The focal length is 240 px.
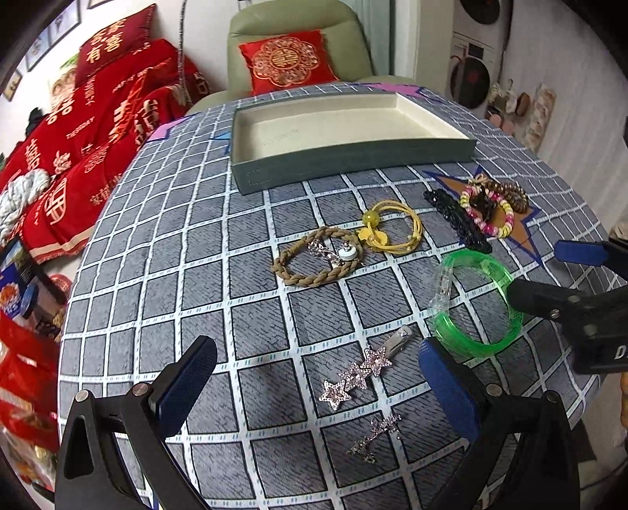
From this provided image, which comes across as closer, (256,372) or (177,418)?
(177,418)

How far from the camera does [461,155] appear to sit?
0.238 metres

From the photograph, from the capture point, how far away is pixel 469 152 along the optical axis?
9.26 inches

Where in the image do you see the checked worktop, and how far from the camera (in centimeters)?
(165, 243), 19.1 centimeters

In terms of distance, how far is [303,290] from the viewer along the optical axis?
0.157 metres

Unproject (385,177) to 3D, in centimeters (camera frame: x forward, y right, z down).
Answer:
(22.6, 6.9, -9.2)

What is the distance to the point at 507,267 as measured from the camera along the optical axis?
0.511 ft

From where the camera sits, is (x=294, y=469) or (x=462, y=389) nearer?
(x=462, y=389)

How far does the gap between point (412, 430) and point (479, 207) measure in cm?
20.0

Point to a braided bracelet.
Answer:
(316, 257)

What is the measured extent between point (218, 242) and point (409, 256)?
5.85 inches

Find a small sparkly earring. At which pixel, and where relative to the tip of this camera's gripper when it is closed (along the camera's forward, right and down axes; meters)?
[375,433], offset (-0.027, 0.031, 0.052)

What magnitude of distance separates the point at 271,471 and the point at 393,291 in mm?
133

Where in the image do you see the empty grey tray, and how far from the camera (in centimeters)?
(353,157), 21.6 centimeters

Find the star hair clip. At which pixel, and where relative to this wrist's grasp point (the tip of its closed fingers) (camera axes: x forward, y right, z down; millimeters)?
(363, 368), offset (-7, 26, 21)

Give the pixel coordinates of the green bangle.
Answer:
(477,304)

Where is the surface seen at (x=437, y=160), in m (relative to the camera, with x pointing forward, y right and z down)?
(0.238, 0.142, -0.127)

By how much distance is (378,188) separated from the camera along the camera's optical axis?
211mm

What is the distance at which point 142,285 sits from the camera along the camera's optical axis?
166 mm

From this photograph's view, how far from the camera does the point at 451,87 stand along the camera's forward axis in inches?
44.98

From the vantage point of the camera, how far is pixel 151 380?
0.398ft

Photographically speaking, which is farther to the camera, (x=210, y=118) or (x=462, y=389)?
(x=210, y=118)

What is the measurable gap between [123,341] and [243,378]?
0.353 feet
